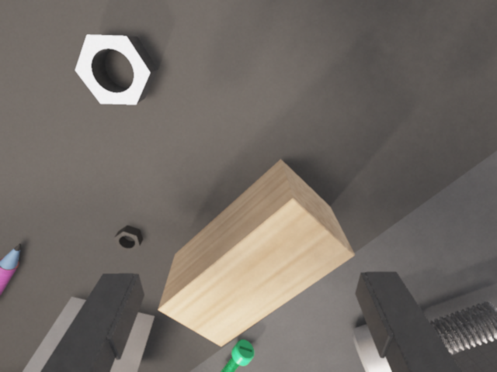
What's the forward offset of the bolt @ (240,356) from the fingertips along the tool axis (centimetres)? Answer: about 2.7 cm
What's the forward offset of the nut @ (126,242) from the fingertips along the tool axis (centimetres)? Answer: about 3.7 cm
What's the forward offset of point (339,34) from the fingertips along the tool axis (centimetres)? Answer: about 4.5 cm
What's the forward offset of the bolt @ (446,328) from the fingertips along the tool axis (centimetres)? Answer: about 2.4 cm
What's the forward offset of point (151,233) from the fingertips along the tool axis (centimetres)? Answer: about 4.0 cm
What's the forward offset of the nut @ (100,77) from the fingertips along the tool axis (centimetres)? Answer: about 3.7 cm
